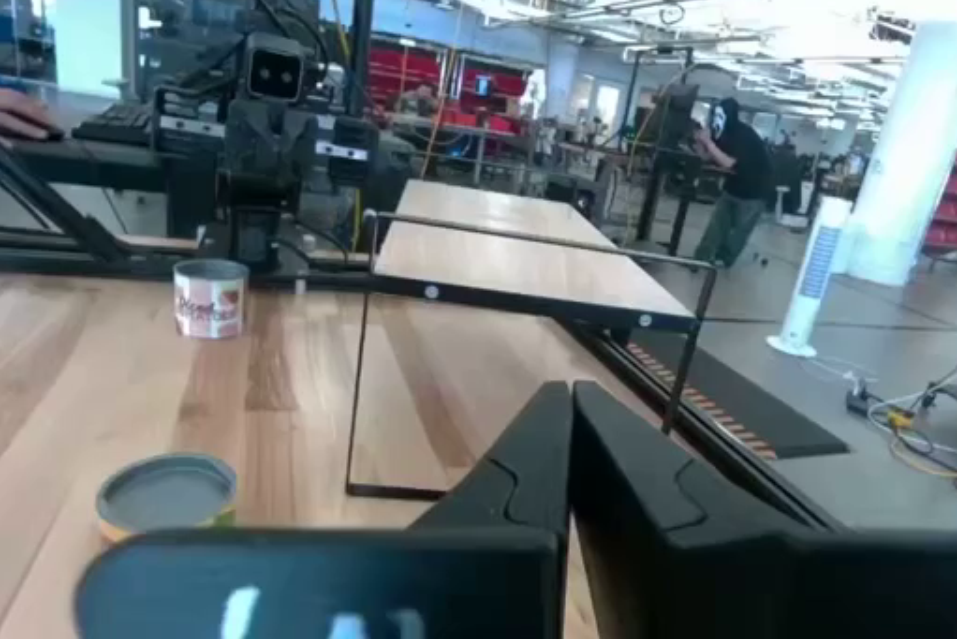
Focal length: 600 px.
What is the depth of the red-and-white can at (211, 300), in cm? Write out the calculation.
True span ~ 7.6 cm
Opposite edges: (211, 259), (211, 338)
Apparent span = 338 - 259 = 79 px
Distance from the camera = focal length * true span / apparent span = 600 * 7.6 / 79 = 57.7 cm
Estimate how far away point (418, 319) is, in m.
0.694
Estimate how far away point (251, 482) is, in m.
0.378
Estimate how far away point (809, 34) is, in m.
4.735
